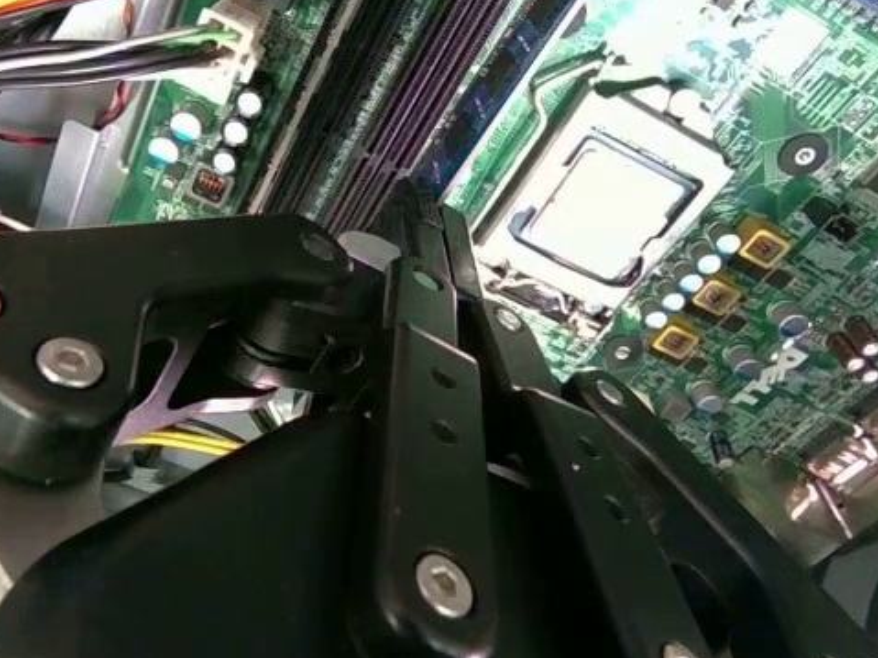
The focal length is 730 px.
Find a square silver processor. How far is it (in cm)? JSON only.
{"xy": [614, 184], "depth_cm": 18.8}
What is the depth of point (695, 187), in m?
0.188
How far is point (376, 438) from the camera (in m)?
0.082
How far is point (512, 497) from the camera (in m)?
0.089
